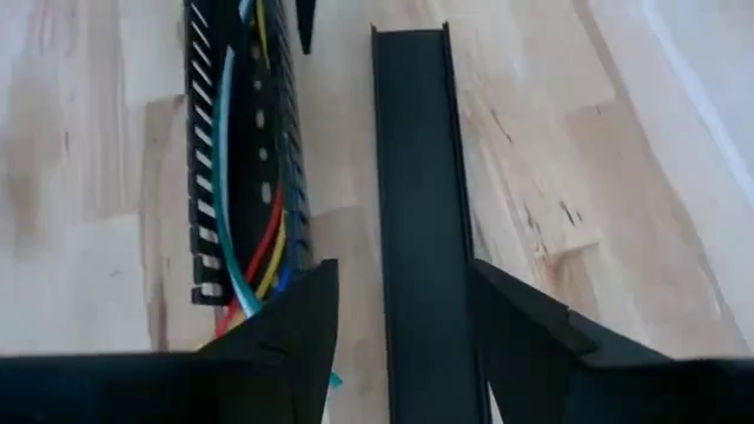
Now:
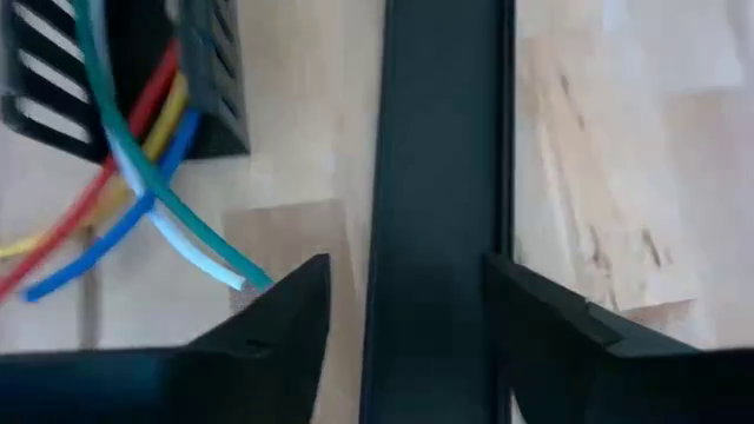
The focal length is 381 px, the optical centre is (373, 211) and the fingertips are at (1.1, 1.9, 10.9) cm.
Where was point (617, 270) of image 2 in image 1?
[545, 228]
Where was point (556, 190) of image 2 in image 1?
[498, 183]
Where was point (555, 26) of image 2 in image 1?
[483, 80]
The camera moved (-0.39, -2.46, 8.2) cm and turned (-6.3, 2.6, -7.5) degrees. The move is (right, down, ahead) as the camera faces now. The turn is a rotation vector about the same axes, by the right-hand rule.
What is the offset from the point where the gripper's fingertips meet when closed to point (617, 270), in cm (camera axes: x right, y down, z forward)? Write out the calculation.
In image 1: (545, 228)
Lens distortion: small
Without the rotation = (545, 228) rotated by (6.3, -2.6, 7.5) degrees = (523, 207)
Parallax in x = 523 − 617 = -94 px
Pixels from centre = 523 − 373 = 150 px
Depth = (focal length × move right − pixels from centre × move ahead) / parallax = (381 × (-0.39) − 150 × 8.2) / (-94) = (-148.59 − 1230) / (-94) = -1378.59 / (-94) = 14.7 cm
Right of the camera = (x − centre x) × depth / focal length = (617 − 373) × 14.7 / 381 = 9.4 cm
Down from the camera = (y − centre y) × depth / focal length = (270 − 211) × 14.7 / 381 = 2.3 cm
From the fingertips = (right, down, depth) − fingertips = (9.4, 2.3, 14.7) − (1.1, 1.9, 10.9) = (8.3, 0.4, 3.8) cm
Between the fingers? no
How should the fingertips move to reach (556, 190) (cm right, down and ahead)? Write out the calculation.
In image 1: (498, 183)
Lens distortion: small
Without the rotation = (498, 183) rotated by (6.3, -2.6, 7.5) degrees = (486, 157)
Parallax in x = 486 − 556 = -70 px
Pixels from centre = 486 − 373 = 113 px
Depth = (focal length × move right − pixels from centre × move ahead) / parallax = (381 × (-0.39) − 113 × 8.2) / (-70) = (-148.59 − 926.6) / (-70) = -1075.19 / (-70) = 15.4 cm
Right of the camera = (x − centre x) × depth / focal length = (556 − 373) × 15.4 / 381 = 7.4 cm
Down from the camera = (y − centre y) × depth / focal length = (190 − 211) × 15.4 / 381 = -0.8 cm
From the fingertips = (right, down, depth) − fingertips = (7.4, -0.8, 15.4) − (1.1, 1.9, 10.9) = (6.3, -2.7, 4.5) cm
Between the fingers? no
